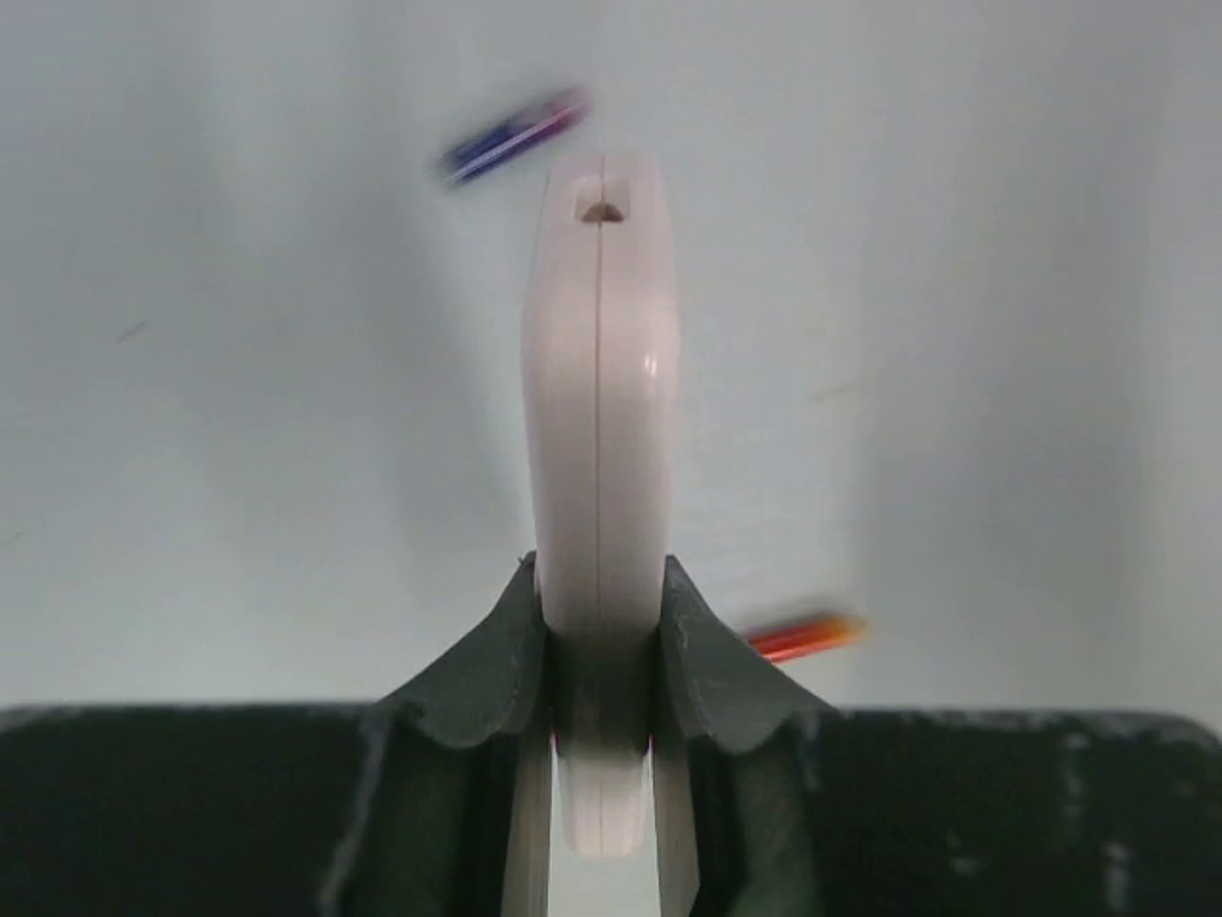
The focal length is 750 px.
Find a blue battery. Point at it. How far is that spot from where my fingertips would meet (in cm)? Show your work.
Where the fingertips would meet: pixel (608, 553), depth ≈ 14.9 cm
Blue battery: pixel (558, 113), depth ≈ 23.3 cm
Ahead = object depth − fingertip depth = 23.3 − 14.9 = 8.4 cm
Right of the fingertips ≈ -1.7 cm
Down from the fingertips ≈ -12.8 cm
Distance = √(ahead² + right² + down²) = √(8.4² + (-1.7)² + (-12.8)²) = 15.4 cm
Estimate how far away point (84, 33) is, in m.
0.203
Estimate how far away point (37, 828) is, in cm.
3.1
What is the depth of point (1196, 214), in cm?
28.8
